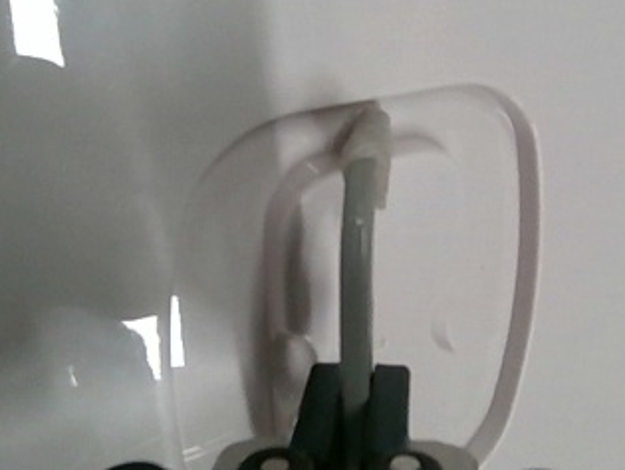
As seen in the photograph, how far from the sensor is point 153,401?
0.592ft

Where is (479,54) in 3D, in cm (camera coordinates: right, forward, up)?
(3.9, 17.5, 4.2)

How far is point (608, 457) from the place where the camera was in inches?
9.98

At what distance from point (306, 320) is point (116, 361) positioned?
0.04 metres

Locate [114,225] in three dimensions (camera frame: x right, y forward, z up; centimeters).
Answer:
(-3.9, 15.9, 0.2)

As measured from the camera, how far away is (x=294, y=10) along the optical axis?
15.4cm

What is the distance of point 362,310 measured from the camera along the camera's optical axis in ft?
0.50

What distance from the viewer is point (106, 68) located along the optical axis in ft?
0.47

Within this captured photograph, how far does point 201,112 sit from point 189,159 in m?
0.01

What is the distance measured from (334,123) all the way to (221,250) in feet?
0.12

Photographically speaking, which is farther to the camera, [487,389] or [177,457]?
[487,389]

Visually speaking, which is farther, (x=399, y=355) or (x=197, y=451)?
(x=399, y=355)

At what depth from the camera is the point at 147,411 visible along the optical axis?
0.594ft

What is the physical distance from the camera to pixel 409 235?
194 millimetres

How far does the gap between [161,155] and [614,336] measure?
151mm

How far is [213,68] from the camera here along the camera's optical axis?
0.15 m

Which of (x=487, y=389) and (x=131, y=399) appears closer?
(x=131, y=399)

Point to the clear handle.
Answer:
[356, 250]
